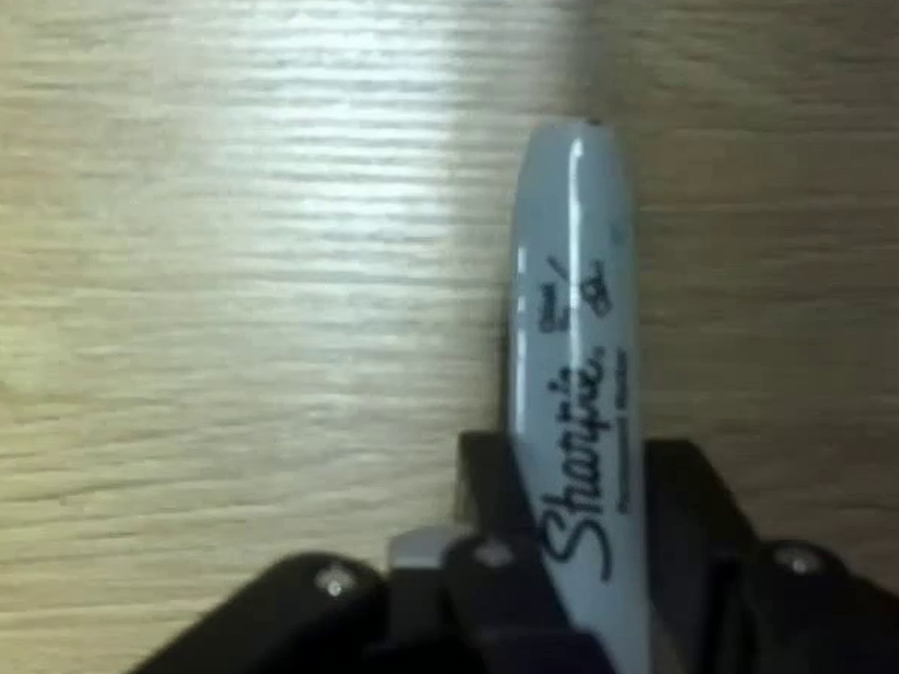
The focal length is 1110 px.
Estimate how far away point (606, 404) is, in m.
0.166
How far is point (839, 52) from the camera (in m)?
0.214
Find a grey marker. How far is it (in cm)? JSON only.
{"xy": [573, 419], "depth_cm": 16.5}
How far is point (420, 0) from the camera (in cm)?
21.6
